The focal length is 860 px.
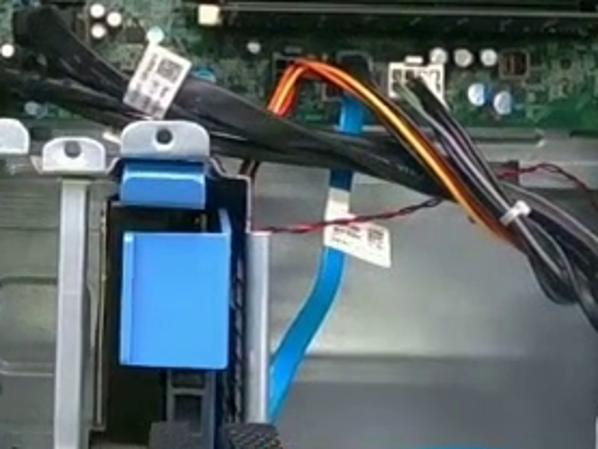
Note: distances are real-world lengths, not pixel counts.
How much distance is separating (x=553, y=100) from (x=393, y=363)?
0.371ft

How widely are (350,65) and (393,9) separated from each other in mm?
25

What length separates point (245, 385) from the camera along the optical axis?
0.598 feet

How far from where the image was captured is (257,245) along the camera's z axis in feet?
0.591

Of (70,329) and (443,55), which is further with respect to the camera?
(443,55)

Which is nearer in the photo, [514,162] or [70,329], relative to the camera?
[70,329]

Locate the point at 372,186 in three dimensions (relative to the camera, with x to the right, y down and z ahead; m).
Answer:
(0.023, -0.013, 0.289)

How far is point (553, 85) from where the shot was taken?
1.065ft

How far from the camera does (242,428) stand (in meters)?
0.163

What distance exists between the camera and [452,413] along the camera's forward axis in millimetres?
343

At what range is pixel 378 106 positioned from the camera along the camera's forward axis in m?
0.267

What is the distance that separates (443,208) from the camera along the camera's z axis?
0.340m

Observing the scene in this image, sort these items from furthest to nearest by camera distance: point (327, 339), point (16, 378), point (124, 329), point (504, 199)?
point (327, 339), point (16, 378), point (504, 199), point (124, 329)

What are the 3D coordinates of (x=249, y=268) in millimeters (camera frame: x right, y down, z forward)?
(-11, 9, 180)

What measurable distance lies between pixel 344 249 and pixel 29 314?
0.126 meters

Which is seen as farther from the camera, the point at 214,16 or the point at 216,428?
the point at 214,16

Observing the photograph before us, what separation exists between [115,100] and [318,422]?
0.510ft

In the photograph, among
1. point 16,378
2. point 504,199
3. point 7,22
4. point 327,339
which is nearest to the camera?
point 504,199

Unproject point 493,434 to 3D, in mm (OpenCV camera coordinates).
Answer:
(71, 78, 346)

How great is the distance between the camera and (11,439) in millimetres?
314

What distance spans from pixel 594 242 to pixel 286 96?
0.099 metres

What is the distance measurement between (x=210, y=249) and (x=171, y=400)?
0.031 m

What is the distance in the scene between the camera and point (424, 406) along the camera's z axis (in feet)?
1.120
